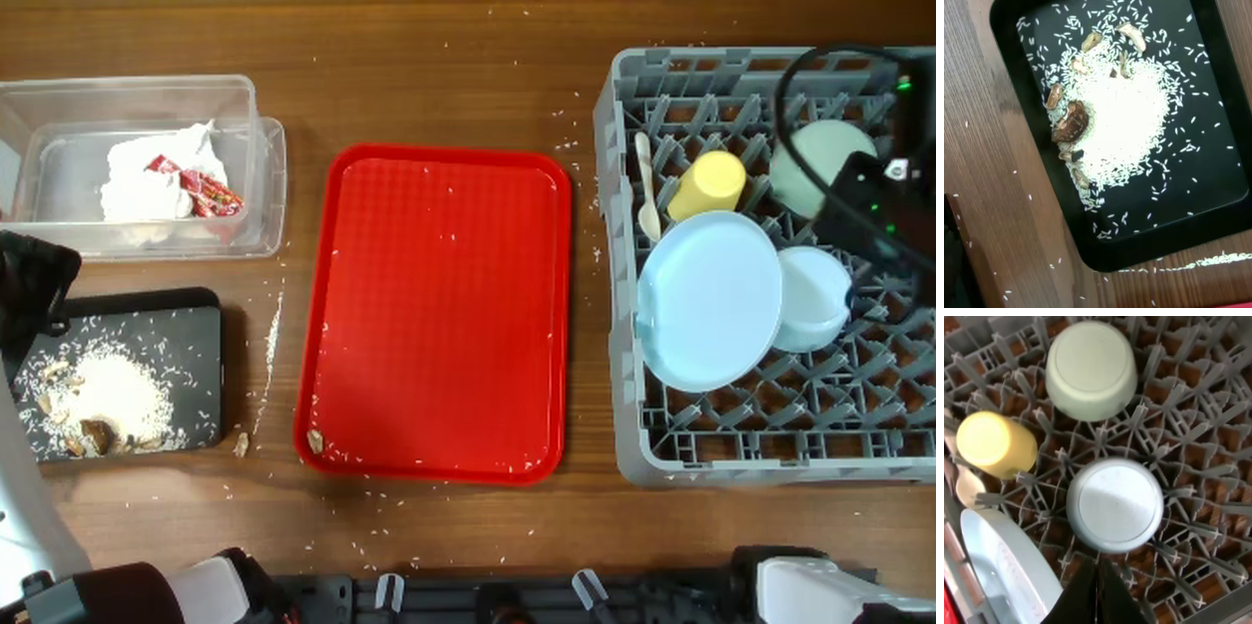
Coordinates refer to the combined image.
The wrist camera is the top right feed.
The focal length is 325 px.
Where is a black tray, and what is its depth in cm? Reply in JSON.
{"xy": [1232, 198], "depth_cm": 32.5}
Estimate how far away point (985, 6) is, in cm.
31.3
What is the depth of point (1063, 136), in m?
0.304
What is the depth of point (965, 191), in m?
0.338
